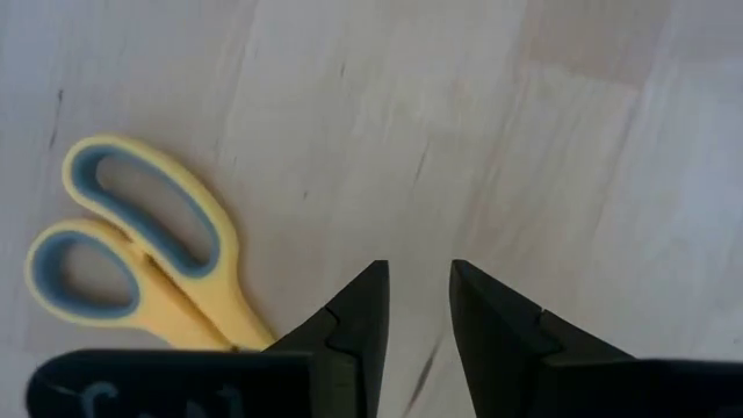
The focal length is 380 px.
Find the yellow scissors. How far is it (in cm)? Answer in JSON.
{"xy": [189, 307], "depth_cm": 13.7}
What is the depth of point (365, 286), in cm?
8.6
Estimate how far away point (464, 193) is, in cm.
13.7
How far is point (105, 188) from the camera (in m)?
0.14
